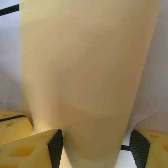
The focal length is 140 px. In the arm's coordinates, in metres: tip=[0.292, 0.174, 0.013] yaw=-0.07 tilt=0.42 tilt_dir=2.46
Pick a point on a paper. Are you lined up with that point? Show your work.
Paper: pixel (84, 67)
Where the gripper would land: (100, 132)
Offset right in the image ≈ -0.008 m
Offset up in the image ≈ 0.045 m
Image right, in the arm's axes = (cos(yaw), sin(yaw)) = (cos(-0.07), sin(-0.07)) = (0.998, -0.070)
Image up, in the arm's axes = (-sin(yaw), cos(yaw)) = (0.070, 0.998)
Move = offset right × image right + offset up × image up = -0.008 × (0.998, -0.070) + 0.045 × (0.070, 0.998) = (-0.005, 0.045) m
Target = tip + move = (0.292, 0.174) + (-0.005, 0.045) = (0.287, 0.219) m
Length of the move = √((-0.005)² + 0.045²) = 0.045 m
Lined up (within 0.02 m)? 0.045 ≥ 0.02, so no
